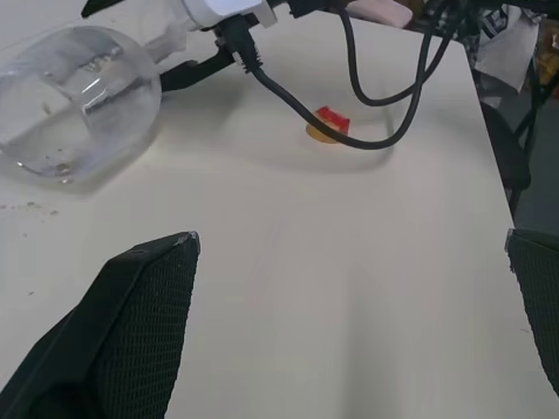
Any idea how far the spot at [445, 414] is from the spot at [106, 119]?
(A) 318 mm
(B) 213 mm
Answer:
(B) 213 mm
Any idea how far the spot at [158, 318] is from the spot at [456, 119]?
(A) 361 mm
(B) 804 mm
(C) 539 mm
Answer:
(A) 361 mm
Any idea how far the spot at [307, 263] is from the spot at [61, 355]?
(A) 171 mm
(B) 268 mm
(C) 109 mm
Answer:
(A) 171 mm
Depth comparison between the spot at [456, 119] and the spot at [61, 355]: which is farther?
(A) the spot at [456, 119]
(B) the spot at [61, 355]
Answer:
(A) the spot at [456, 119]
